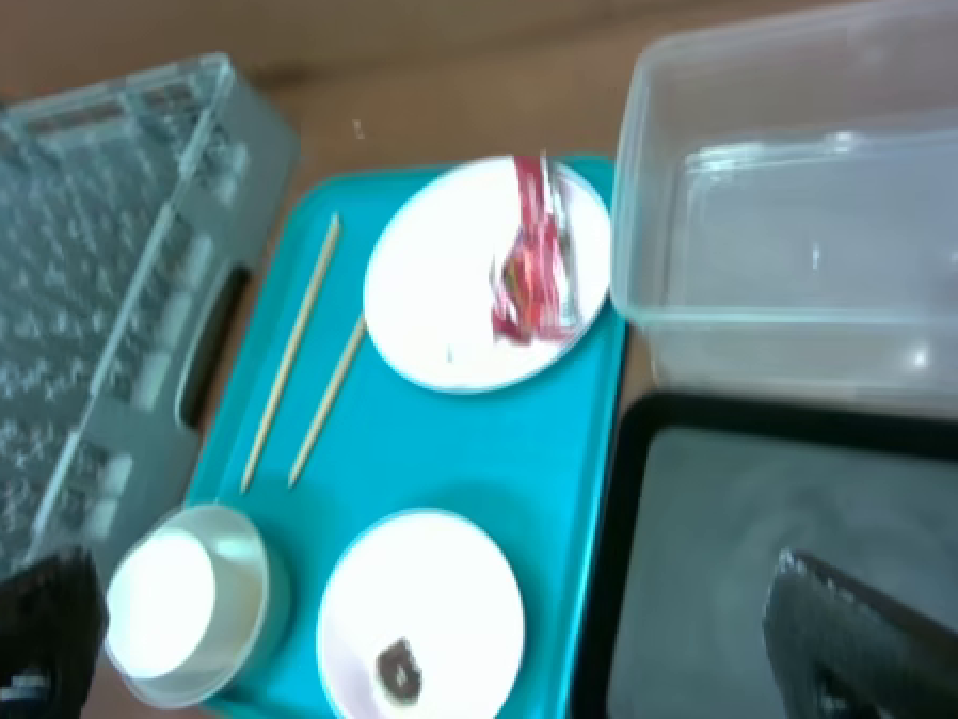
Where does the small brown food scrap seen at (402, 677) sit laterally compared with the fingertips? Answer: The left/right displacement of the small brown food scrap seen at (402, 677) relative to the tool tip is 18 mm left.
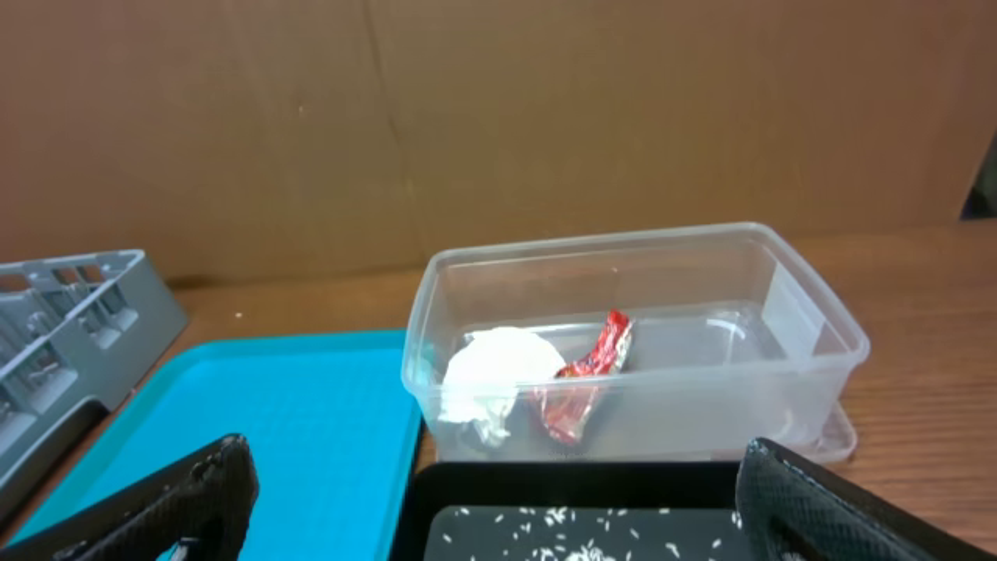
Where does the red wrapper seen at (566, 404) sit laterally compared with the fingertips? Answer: The left/right displacement of the red wrapper seen at (566, 404) relative to the tool tip is 47 mm right.
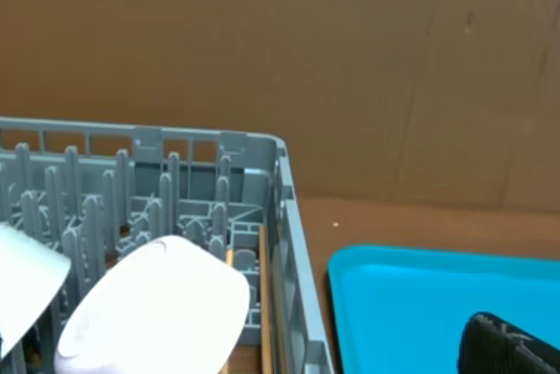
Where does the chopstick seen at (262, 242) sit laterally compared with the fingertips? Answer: The left/right displacement of the chopstick seen at (262, 242) relative to the tool tip is 30 mm right.
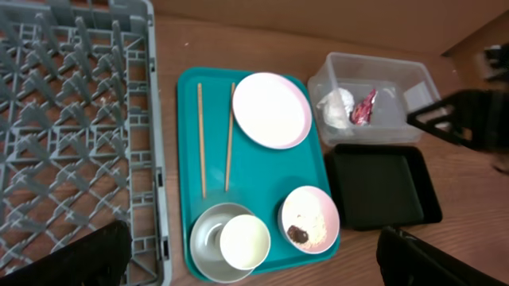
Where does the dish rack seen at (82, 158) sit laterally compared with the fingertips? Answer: The left/right displacement of the dish rack seen at (82, 158) relative to the tool tip is 278 mm left.
